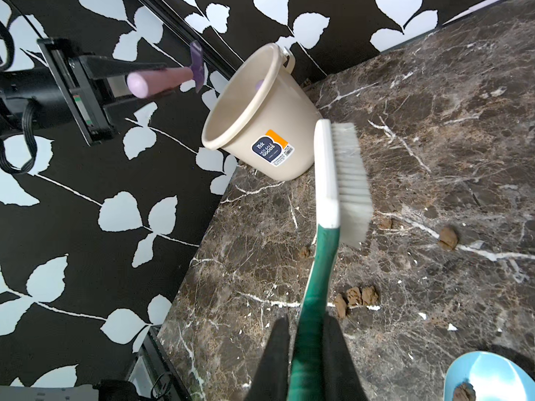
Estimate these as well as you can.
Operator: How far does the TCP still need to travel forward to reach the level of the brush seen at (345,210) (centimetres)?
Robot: Estimated 3.7 centimetres.
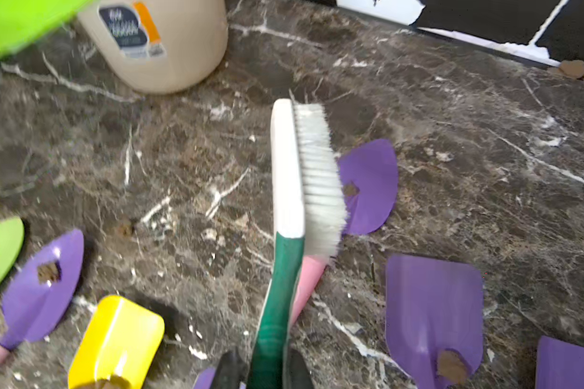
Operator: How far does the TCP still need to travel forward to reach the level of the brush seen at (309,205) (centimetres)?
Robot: Estimated 4.6 centimetres.
